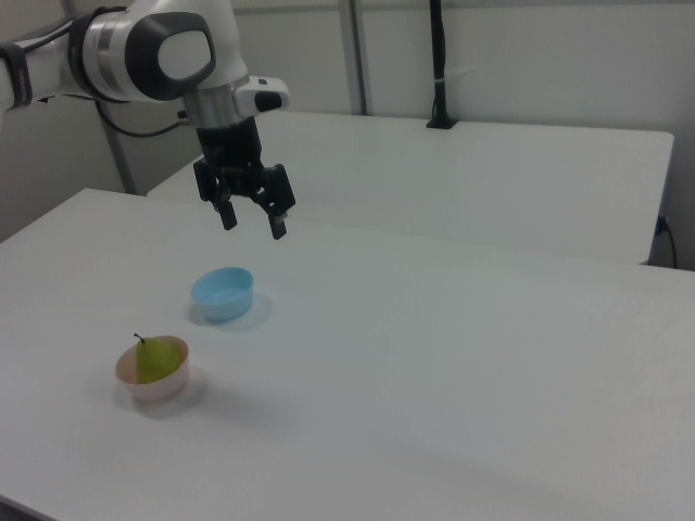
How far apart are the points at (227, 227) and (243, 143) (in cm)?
15.5
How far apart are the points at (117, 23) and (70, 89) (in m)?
0.106
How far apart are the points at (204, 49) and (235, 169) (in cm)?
17.7
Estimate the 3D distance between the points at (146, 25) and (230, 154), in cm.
19.2
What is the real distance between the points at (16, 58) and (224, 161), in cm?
25.2
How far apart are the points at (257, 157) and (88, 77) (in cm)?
22.1
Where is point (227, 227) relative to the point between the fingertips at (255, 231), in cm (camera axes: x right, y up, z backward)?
-4.2, 0.7, -1.5
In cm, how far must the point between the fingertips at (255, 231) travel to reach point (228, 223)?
4.5
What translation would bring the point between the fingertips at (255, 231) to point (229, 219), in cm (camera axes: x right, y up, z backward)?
-3.9, 1.8, -1.6
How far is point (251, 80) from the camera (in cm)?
80.9
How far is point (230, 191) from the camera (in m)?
0.886
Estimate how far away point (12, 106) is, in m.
0.684
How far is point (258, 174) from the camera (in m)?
0.847
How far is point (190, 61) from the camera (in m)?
0.709
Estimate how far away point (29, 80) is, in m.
0.694
